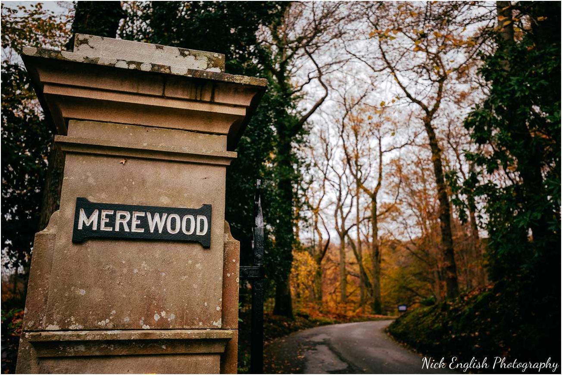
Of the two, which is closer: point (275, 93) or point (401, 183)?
point (275, 93)

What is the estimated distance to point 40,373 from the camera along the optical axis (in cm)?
193

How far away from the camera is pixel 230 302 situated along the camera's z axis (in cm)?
221

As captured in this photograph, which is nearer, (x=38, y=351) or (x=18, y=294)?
(x=38, y=351)

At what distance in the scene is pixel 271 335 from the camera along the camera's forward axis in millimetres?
12766

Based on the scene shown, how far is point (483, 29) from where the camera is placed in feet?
26.0

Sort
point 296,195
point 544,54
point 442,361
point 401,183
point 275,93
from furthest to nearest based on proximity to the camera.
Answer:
point 401,183
point 296,195
point 275,93
point 442,361
point 544,54

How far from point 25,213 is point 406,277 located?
2365 cm

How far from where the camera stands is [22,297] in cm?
884

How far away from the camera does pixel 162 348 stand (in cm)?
203

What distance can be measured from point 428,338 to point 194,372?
30.9 feet

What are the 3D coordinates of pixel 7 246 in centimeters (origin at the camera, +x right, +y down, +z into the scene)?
(-613, 133, 905)

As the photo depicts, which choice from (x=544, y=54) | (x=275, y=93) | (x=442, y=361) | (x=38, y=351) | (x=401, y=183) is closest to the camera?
(x=38, y=351)

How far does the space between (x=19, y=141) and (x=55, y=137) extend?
799 cm

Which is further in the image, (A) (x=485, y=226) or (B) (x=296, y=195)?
(B) (x=296, y=195)

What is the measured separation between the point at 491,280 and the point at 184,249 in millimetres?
11827

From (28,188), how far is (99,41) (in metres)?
8.11

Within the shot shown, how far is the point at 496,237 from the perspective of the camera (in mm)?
6570

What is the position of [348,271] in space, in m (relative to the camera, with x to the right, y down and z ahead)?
(5.05, 6.29, 30.23)

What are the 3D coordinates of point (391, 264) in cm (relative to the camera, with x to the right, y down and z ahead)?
(811, 565, 2977)

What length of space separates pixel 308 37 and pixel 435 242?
13.6 metres

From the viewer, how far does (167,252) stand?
7.04ft

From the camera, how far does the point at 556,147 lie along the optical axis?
20.1 ft
